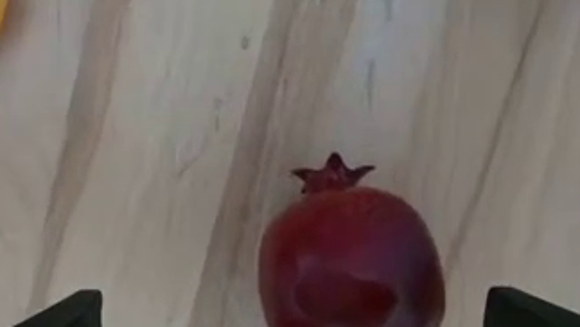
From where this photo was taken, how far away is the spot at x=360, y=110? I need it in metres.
0.17m
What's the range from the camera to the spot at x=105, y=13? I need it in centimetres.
16cm
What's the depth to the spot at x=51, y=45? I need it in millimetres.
157mm
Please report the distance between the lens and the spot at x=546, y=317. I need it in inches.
4in
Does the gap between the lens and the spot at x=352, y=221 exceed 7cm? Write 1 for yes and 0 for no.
1
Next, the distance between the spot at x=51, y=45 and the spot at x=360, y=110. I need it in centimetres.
9cm
